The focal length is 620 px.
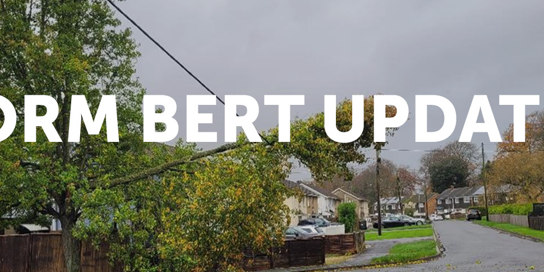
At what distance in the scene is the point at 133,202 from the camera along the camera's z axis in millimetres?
20363

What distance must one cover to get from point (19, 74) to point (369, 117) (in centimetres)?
1154

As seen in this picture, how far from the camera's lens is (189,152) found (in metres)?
22.0

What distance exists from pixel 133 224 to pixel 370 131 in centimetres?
810

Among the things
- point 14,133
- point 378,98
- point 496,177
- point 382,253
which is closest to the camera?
point 378,98

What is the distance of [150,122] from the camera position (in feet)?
73.4

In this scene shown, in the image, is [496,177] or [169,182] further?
[496,177]

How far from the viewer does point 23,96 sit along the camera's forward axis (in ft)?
65.3

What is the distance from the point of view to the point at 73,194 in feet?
62.8

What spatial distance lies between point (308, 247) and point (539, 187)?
4590 centimetres

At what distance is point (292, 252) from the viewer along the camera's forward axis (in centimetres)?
2661

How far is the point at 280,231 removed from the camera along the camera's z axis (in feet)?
59.9

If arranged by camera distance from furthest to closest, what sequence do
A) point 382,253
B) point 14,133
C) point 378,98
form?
point 382,253 → point 14,133 → point 378,98

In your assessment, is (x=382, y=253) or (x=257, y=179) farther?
(x=382, y=253)

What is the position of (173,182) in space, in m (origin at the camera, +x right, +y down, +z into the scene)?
(-3.09, 1.46, 19.45)

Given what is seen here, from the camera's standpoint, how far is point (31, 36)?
62.8 feet

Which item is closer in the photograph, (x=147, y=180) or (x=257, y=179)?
(x=257, y=179)

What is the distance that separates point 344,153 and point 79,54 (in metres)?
9.50

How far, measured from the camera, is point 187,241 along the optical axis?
17.4m

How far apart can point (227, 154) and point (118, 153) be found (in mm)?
5136

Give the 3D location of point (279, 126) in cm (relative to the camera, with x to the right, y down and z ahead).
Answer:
(21, -27, 1778)

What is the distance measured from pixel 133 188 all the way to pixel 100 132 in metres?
2.34

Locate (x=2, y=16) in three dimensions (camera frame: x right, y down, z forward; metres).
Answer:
(-8.72, -3.86, 19.57)
